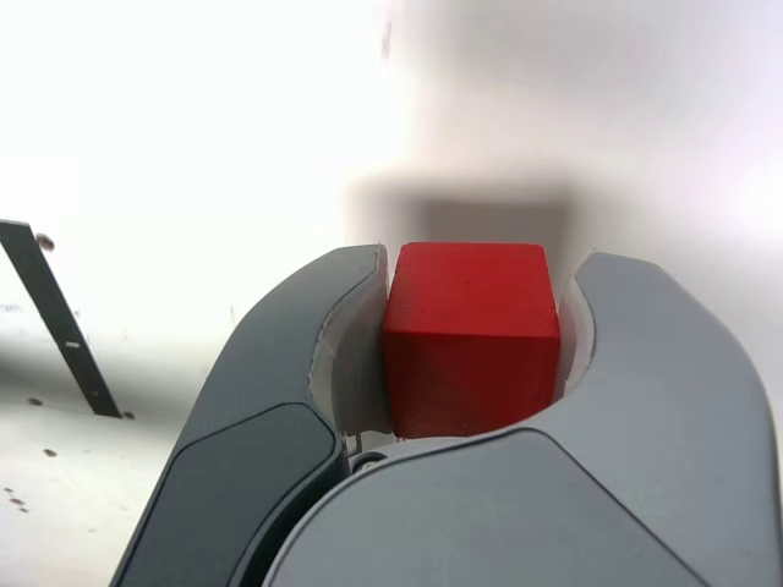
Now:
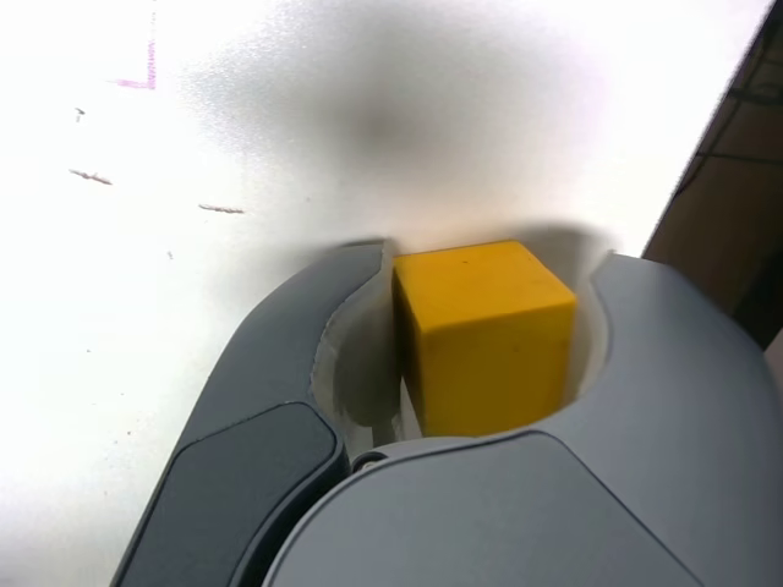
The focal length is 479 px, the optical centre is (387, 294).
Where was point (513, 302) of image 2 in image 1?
moved
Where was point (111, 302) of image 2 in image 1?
out of view
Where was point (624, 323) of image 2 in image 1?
moved
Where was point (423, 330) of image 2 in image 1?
moved
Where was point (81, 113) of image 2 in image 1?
out of view
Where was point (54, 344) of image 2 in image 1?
out of view
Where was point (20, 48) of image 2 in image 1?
out of view
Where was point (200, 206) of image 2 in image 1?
out of view
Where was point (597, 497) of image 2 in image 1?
on the gripper
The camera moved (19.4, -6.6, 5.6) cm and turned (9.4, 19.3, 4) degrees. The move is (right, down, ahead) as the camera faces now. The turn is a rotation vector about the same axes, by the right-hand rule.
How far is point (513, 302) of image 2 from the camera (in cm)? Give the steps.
Same point in image 1: it moved, so can't triangulate
Depth by eye ≈ 10.7 cm
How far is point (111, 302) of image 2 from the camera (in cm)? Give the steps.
Same point in image 1: out of view, so can't triangulate
Depth by eye ≈ 13.2 cm
